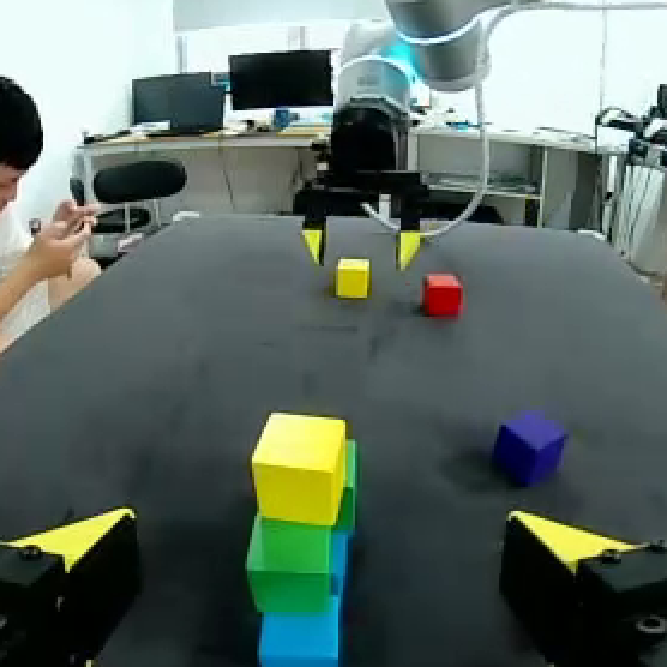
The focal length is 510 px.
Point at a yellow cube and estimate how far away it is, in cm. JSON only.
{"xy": [303, 449], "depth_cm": 18.3}
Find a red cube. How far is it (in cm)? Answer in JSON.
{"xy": [442, 289], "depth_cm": 46.4}
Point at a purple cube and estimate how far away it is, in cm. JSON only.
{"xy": [531, 442], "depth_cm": 26.5}
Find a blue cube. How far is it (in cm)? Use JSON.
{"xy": [298, 646], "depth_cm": 16.6}
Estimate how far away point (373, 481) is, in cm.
28.8
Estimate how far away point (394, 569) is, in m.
0.231
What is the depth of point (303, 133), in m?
2.423
